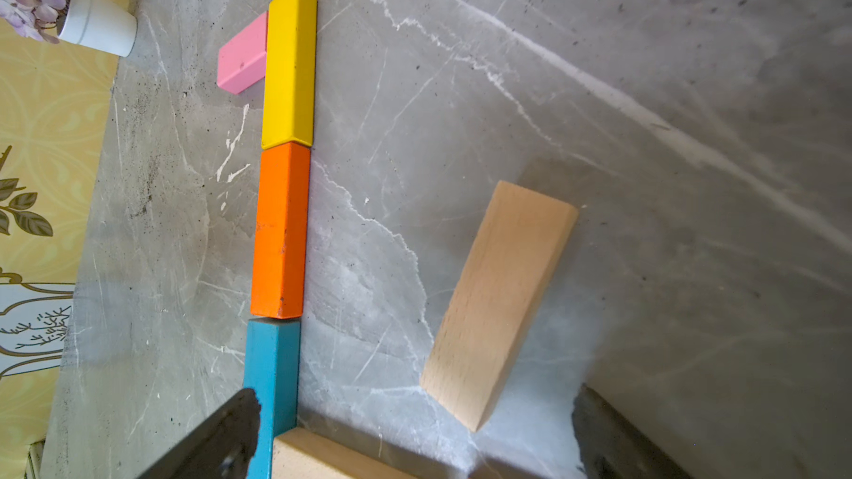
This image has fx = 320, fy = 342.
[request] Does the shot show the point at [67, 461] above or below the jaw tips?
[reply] Below.
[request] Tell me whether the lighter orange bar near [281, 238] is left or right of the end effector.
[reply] Left.
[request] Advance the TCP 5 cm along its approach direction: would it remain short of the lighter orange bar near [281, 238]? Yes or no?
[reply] Yes.
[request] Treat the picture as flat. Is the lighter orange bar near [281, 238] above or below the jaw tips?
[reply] Above.
